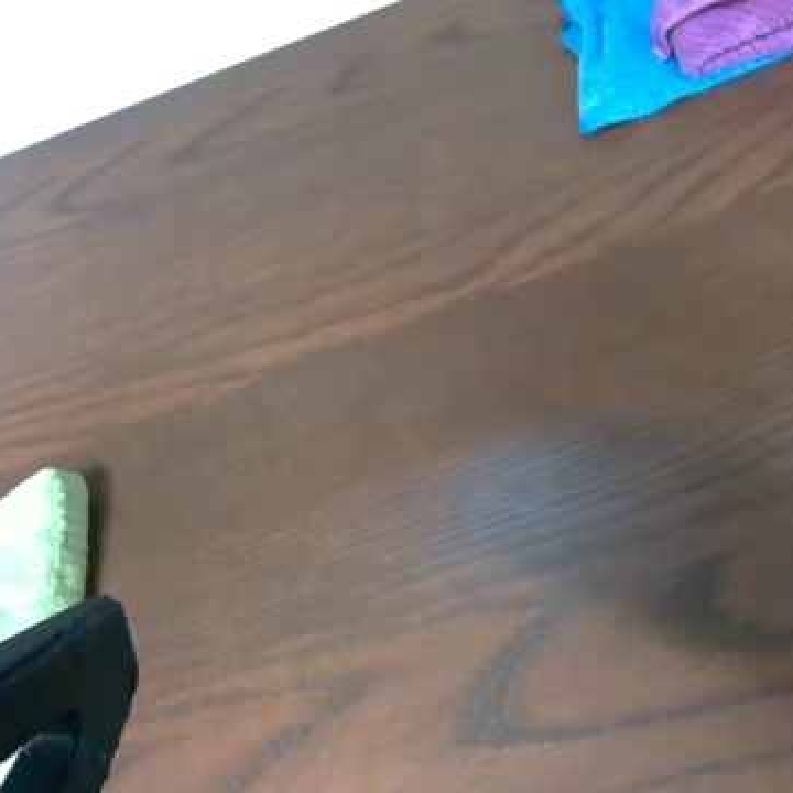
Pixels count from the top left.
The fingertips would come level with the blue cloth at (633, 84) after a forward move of 0.42 m.
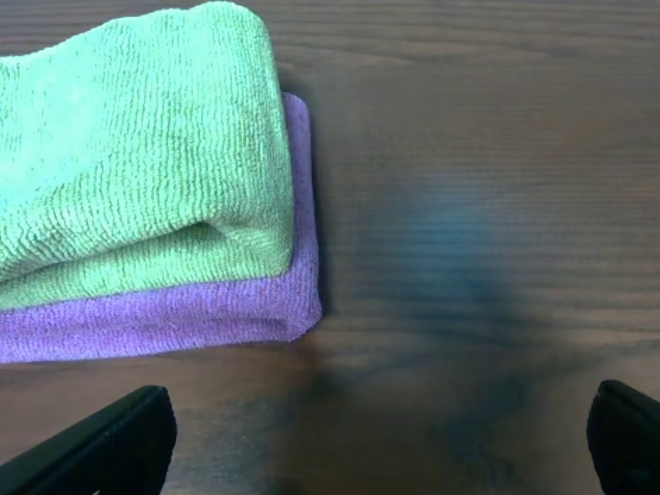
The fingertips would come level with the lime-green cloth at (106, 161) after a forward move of 0.06 m.
